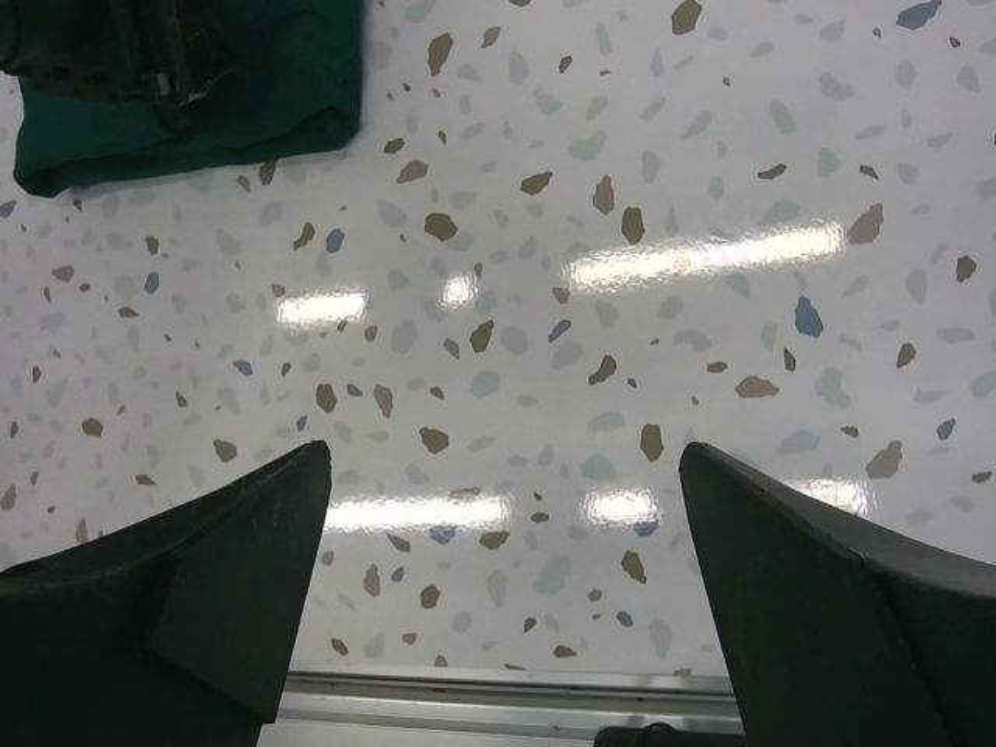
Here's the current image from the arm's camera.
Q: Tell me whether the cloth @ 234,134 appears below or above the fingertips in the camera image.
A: Above.
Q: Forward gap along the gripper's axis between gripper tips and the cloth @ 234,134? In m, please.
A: 0.268 metres.
